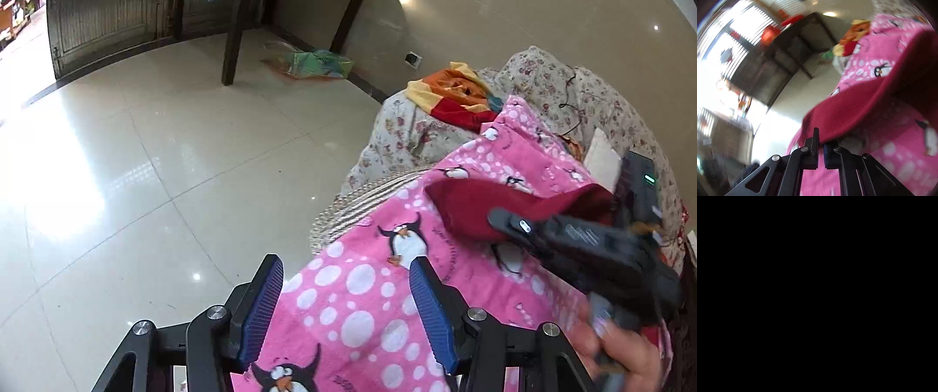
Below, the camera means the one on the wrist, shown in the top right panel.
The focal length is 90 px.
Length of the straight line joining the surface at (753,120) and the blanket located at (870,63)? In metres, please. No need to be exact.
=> I'd say 2.83 metres.
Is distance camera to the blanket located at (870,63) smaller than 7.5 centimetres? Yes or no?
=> No.
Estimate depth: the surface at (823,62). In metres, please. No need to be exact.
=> I'd say 1.46 metres.
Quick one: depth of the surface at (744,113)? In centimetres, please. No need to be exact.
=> It's about 244 centimetres away.
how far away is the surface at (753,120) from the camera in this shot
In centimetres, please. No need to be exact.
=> Roughly 217 centimetres.
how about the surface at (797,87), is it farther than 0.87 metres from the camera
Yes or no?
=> Yes.
